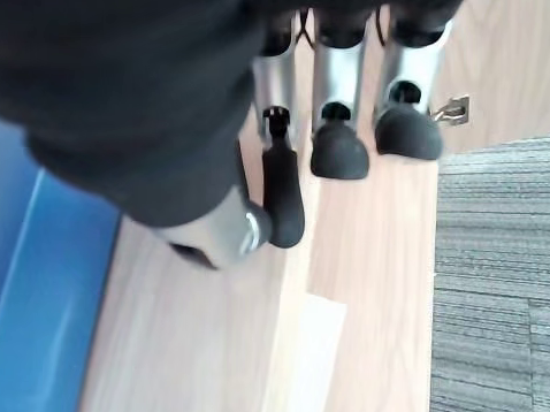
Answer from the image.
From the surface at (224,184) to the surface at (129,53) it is 0.033 m.
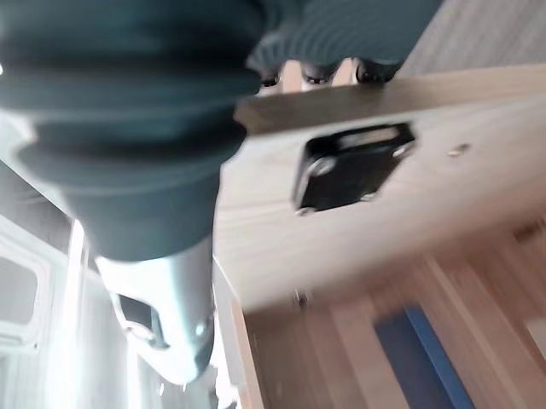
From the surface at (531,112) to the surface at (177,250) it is 0.154 m.
